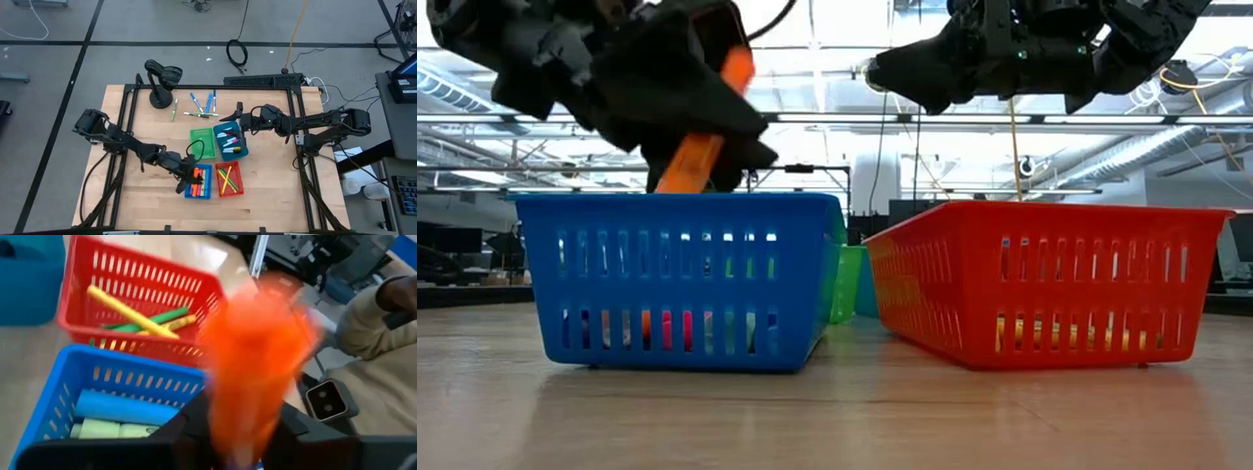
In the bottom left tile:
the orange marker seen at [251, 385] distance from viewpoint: 59 mm
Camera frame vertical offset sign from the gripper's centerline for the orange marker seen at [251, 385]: up
